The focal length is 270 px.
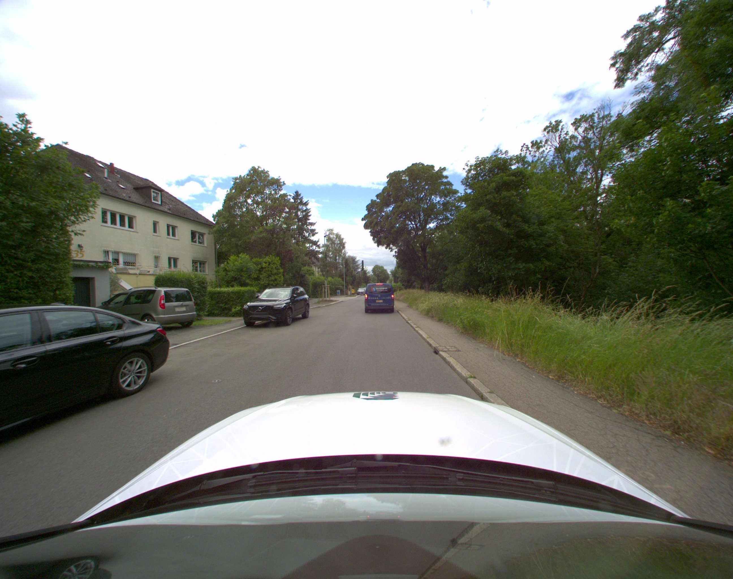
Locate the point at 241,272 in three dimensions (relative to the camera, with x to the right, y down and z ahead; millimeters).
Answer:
(-11177, -1349, 23649)

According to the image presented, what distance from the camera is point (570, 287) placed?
22.3 m

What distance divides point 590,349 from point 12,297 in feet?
44.7

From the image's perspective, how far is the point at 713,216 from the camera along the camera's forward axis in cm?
749

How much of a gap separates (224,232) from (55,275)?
69.5 feet

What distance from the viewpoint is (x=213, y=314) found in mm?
16013

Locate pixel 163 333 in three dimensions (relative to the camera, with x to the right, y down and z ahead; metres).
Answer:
(-3.79, 0.82, 4.98)

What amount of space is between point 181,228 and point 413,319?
82.5ft

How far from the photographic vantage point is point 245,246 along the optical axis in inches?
1170

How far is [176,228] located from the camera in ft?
83.8

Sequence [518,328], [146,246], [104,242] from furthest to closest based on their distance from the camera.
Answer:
1. [146,246]
2. [104,242]
3. [518,328]

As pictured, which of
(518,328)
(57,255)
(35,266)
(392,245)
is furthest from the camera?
(392,245)

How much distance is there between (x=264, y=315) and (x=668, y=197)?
1438 cm

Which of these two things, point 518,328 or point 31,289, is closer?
point 518,328

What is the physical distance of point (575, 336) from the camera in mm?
4861

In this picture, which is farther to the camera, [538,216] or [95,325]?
[538,216]

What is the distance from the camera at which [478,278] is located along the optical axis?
31591 mm

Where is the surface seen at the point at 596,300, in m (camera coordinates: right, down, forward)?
(14.29, 0.81, 17.45)

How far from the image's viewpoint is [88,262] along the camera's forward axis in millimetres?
11615

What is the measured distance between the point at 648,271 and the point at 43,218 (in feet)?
84.9

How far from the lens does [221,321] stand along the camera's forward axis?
42.8 feet

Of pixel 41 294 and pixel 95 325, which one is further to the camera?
pixel 41 294

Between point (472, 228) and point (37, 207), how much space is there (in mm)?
17645
